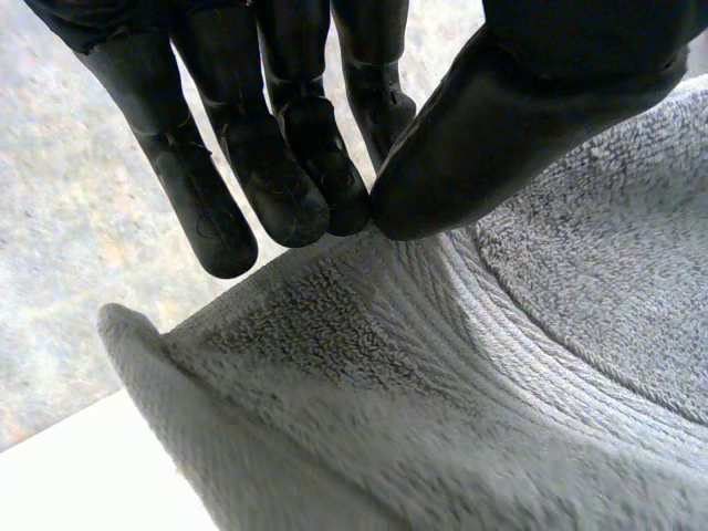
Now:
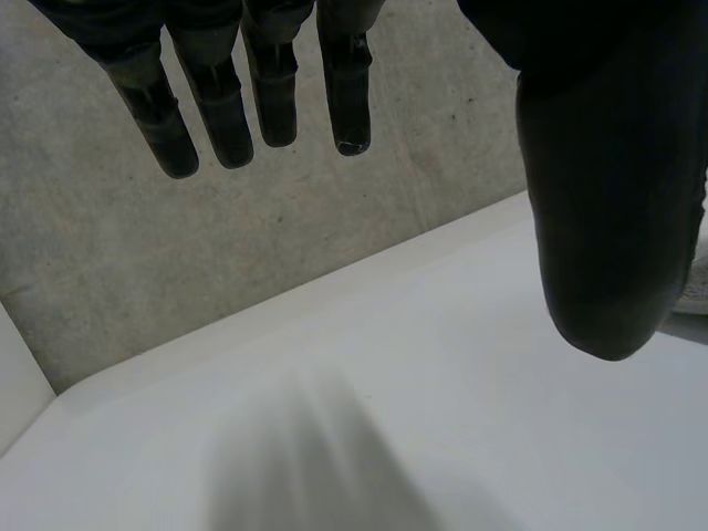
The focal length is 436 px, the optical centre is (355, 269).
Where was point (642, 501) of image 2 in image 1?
out of view
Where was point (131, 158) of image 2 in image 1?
[27, 191]
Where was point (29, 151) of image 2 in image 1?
out of view
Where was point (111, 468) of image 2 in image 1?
out of view
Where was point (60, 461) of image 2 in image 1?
out of view
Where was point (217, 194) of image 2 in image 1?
[140, 230]
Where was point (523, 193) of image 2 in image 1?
hidden
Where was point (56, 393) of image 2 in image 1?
out of view
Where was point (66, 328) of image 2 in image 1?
out of view
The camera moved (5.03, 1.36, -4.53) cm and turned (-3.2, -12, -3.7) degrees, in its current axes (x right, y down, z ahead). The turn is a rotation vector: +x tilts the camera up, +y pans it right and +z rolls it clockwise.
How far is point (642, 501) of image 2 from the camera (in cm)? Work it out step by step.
Match in image 1: out of view, so can't triangulate
Estimated depth ≈ 16.5 cm
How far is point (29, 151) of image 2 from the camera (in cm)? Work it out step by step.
Match in image 1: out of view, so can't triangulate
Estimated depth ≈ 52.2 cm
